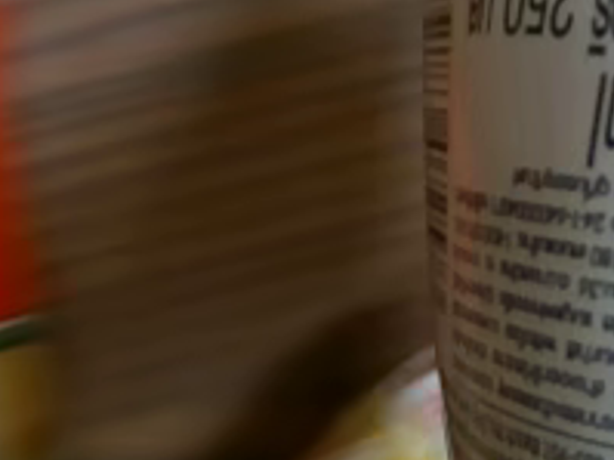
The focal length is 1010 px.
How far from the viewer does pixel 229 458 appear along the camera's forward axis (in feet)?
0.788

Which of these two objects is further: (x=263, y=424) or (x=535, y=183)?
(x=263, y=424)

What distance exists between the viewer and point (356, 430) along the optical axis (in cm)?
21.0

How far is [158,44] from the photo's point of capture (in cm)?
23.0

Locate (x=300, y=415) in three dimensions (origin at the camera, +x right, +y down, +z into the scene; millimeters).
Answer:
(-1, 43, 239)

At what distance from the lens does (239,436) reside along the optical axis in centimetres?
24.0

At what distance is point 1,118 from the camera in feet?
0.758

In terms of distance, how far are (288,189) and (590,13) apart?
18.2 centimetres

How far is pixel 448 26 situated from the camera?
0.204 feet

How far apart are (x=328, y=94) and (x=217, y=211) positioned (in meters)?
0.036

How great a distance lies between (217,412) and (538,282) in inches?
7.45

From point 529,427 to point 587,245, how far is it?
0.039ft

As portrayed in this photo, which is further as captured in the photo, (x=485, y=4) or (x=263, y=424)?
(x=263, y=424)

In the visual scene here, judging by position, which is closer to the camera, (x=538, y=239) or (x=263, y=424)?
(x=538, y=239)

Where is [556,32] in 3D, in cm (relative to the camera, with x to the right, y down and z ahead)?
(1.4, -1.1, 5.4)

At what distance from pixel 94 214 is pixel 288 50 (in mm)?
54

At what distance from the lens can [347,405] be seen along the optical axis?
23.9 cm

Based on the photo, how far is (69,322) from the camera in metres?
0.236

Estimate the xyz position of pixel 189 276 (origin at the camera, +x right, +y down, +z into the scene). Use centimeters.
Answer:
(-2.4, 1.1, 23.5)

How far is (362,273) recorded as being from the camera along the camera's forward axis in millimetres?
236

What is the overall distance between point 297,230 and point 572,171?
18.1 centimetres
